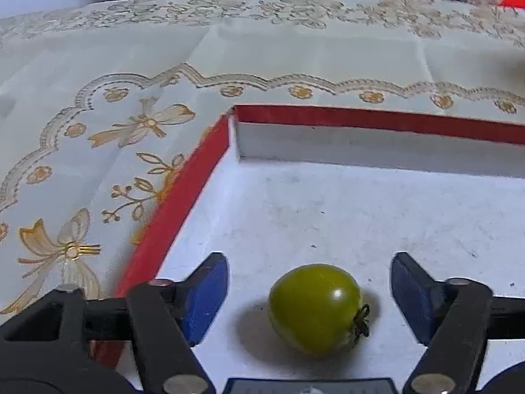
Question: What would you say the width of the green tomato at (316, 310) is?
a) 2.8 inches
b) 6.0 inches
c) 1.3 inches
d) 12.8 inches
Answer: c)

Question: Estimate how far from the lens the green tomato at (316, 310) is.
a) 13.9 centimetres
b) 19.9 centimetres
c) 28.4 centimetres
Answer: a)

